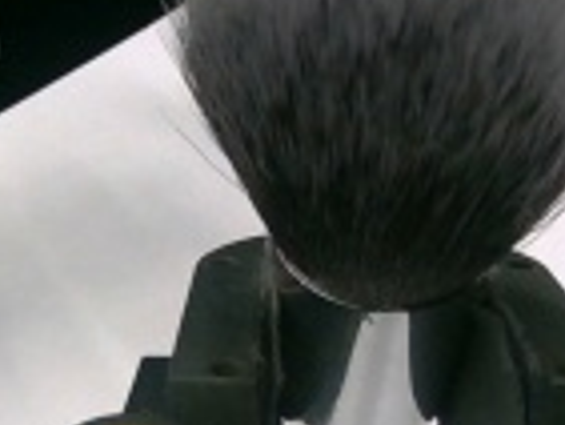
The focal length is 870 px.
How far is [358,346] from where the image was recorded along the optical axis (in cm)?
8.5

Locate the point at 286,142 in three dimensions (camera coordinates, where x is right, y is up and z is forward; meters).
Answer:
(0.000, 0.005, 0.066)

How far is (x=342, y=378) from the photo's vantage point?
91 mm

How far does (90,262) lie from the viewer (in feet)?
1.232

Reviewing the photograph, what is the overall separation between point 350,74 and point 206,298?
0.035 m

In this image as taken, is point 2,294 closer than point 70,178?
Yes

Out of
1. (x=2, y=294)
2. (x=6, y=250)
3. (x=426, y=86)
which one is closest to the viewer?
(x=426, y=86)

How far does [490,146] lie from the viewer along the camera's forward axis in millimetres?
62

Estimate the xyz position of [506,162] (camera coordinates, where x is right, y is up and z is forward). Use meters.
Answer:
(0.016, 0.003, 0.063)

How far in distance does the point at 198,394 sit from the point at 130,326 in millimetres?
265

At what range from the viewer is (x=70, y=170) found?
1.464 ft

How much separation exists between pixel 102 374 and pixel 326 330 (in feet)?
0.800

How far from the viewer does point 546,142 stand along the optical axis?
0.203 ft

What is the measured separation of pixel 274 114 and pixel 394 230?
1.3 centimetres

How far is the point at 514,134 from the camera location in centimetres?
6.1

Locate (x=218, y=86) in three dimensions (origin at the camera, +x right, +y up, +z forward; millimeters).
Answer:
(-5, 9, 67)

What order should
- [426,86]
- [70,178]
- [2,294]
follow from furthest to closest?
1. [70,178]
2. [2,294]
3. [426,86]

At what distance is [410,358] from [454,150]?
30 millimetres

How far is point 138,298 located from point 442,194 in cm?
28.9

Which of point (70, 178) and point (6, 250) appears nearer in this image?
point (6, 250)

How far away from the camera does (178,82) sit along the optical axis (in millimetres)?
486

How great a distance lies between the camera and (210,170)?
402mm
